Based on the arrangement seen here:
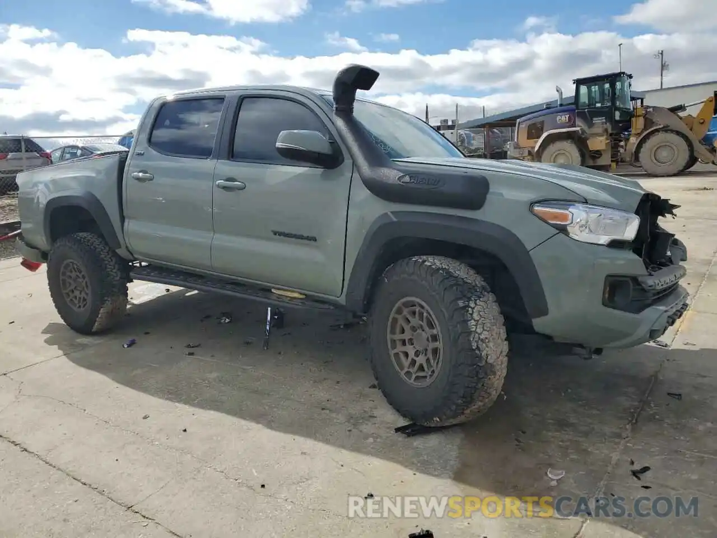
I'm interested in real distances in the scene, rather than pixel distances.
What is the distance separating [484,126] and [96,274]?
36.6m

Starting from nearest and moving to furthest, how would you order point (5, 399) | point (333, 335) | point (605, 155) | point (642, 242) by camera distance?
1. point (642, 242)
2. point (5, 399)
3. point (333, 335)
4. point (605, 155)

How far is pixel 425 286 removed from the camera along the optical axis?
9.53 ft

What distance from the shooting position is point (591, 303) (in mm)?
2604

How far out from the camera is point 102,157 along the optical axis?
4.67 meters

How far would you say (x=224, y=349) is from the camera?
443cm

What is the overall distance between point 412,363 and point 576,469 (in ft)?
3.11

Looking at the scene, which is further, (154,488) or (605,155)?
(605,155)

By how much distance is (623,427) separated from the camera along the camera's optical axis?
3.02 metres

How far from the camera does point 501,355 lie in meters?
2.82

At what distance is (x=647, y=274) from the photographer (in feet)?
8.87

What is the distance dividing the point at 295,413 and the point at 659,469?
6.25ft

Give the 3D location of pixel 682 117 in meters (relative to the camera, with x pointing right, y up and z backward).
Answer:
(10.00, 4.66, -17.36)

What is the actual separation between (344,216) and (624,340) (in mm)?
1617

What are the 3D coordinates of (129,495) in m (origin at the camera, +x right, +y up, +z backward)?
(-1.05, -1.04, -2.57)

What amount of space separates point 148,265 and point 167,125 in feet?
3.85

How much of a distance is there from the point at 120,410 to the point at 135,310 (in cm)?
240

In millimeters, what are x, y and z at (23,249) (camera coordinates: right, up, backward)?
(-3107, 179, -5215)

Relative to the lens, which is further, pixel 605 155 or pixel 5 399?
pixel 605 155

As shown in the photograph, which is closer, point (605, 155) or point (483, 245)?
point (483, 245)

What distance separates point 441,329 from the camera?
9.40ft

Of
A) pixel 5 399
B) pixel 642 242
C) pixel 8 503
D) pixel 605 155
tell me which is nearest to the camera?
pixel 8 503

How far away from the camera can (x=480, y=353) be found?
9.04 ft
